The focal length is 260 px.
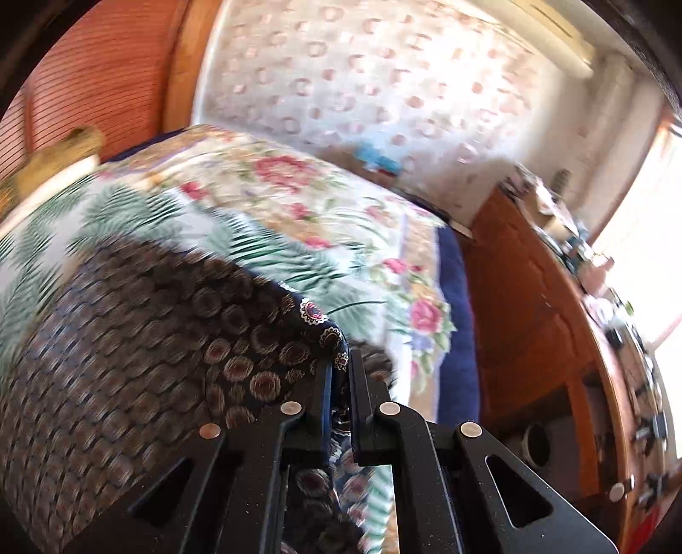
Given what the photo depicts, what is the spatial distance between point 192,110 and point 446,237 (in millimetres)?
2110

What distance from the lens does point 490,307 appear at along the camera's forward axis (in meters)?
1.304

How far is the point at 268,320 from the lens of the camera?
143mm

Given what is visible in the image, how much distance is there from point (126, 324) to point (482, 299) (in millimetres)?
1604

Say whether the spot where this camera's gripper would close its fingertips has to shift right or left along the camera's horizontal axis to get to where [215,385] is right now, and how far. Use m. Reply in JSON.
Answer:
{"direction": "left", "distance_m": 0.070}

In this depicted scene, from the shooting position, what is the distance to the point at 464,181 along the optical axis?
63.52 inches

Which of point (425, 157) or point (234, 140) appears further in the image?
point (425, 157)

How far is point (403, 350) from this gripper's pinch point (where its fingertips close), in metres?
0.115

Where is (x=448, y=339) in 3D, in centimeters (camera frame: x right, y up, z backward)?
(29.1, -13.1, -66.4)

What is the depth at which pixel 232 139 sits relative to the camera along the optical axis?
1.001 m

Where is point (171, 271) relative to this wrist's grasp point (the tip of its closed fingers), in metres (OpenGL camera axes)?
(-0.117, 0.050, -0.025)

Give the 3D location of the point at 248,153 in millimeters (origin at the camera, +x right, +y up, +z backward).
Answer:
(-396, 588, -974)

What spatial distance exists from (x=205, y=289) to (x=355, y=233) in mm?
723

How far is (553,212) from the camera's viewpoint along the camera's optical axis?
101.7 cm

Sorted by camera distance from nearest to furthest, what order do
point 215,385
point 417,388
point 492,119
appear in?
point 215,385 → point 417,388 → point 492,119

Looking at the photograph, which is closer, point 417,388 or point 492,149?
point 417,388

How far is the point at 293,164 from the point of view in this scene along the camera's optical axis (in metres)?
1.029

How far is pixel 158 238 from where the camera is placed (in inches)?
7.71

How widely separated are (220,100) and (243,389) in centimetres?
219.3

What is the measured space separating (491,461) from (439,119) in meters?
1.869

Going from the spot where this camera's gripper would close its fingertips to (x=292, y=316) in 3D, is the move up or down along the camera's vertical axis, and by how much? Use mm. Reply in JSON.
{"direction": "up", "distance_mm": 22}

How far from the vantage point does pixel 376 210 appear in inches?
39.69

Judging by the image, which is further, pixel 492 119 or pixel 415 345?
pixel 492 119

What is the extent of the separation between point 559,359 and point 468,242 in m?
1.183

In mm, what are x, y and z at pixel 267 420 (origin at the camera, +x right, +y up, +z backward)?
(-19, -34, -62)

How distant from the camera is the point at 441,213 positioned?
1749mm

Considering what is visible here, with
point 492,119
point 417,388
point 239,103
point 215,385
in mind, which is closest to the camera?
point 215,385
